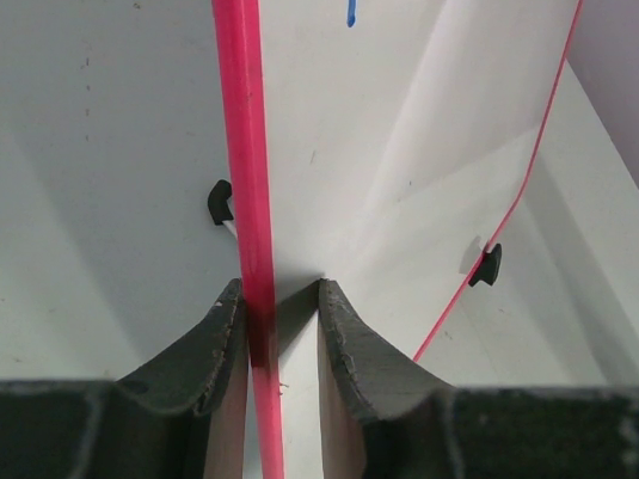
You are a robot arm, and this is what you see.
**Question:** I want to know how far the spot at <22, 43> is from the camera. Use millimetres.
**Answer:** 265 mm

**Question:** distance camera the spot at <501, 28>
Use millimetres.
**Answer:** 213 mm

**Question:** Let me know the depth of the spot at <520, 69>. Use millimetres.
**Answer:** 267 mm

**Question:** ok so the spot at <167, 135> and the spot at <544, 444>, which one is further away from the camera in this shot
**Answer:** The spot at <167, 135>

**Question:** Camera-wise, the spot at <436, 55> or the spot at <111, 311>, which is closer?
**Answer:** The spot at <436, 55>

